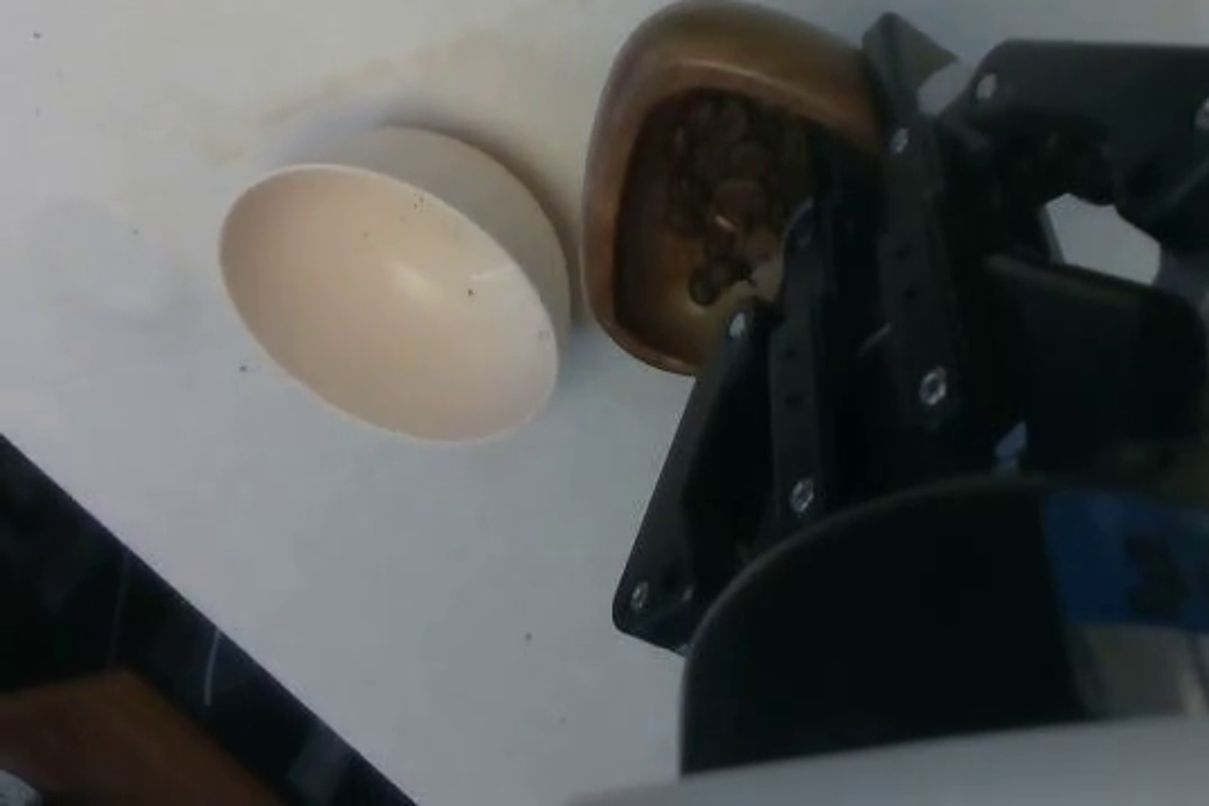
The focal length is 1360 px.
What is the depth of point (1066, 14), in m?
0.370
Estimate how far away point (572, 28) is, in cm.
41.8
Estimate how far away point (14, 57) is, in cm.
49.2
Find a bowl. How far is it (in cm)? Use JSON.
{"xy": [397, 307], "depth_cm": 50.1}
